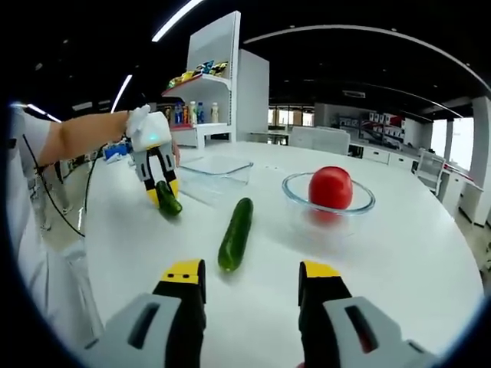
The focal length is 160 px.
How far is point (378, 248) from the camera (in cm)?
18.9
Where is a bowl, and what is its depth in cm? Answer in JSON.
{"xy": [319, 224], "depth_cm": 26.7}
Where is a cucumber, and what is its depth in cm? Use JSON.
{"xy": [231, 253], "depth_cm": 17.3}
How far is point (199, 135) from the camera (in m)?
1.017
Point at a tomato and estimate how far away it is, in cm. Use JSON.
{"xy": [331, 185], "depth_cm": 19.5}
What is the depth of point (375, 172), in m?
0.584
